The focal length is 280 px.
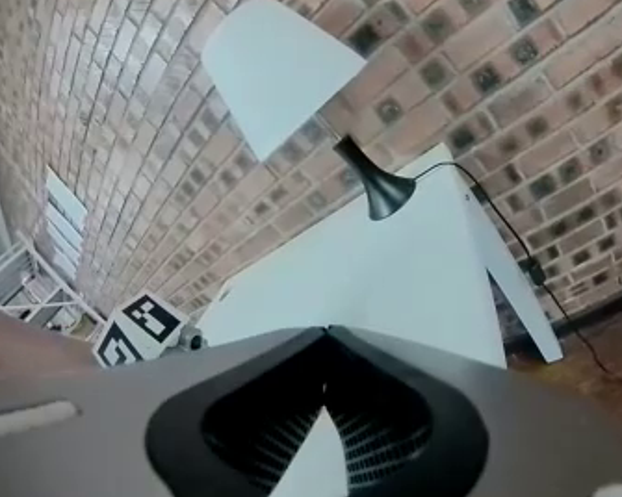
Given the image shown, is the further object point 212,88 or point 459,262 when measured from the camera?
point 212,88

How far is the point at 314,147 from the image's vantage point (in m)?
0.540

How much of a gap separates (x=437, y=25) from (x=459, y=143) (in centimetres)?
21.2

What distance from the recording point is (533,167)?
1.377 ft

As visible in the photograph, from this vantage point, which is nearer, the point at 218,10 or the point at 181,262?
the point at 218,10

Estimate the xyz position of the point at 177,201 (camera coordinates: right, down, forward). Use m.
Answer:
(-0.402, -0.131, 0.791)

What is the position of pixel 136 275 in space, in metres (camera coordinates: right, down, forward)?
(-0.830, 0.152, 1.246)

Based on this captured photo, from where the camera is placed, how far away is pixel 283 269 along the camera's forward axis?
2.042 ft

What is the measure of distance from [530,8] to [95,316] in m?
2.833

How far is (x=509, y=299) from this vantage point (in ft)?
1.843

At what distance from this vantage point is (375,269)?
35.6cm

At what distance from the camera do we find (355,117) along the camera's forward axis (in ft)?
1.551

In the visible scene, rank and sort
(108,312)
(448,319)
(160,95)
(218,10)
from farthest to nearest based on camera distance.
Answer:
1. (108,312)
2. (160,95)
3. (218,10)
4. (448,319)

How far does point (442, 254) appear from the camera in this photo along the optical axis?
0.907 feet

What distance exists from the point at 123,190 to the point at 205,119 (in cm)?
50.3

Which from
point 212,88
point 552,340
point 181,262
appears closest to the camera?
point 212,88

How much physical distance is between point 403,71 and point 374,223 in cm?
26.4

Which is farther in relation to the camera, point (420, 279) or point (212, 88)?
point (212, 88)

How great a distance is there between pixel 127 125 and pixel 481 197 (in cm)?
91.0

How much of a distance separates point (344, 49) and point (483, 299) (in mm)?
323

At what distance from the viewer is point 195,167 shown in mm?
680

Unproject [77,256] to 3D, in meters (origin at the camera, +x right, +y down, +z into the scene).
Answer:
(-1.414, 0.107, 1.453)

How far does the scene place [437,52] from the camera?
35.2 cm
